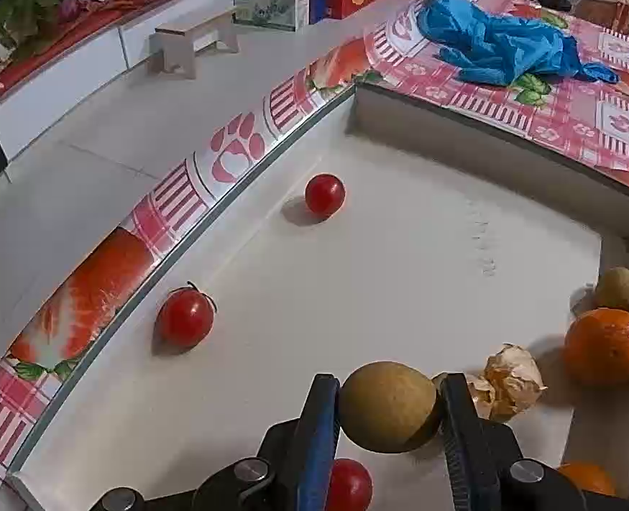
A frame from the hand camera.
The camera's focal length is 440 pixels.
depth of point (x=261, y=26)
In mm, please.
around 1757 mm

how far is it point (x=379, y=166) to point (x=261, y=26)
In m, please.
around 1.785 m

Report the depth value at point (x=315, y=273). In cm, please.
around 21.9 cm

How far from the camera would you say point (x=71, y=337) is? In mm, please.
around 180 mm

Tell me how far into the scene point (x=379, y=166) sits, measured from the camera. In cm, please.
around 27.0 cm

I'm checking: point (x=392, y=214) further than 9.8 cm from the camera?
yes

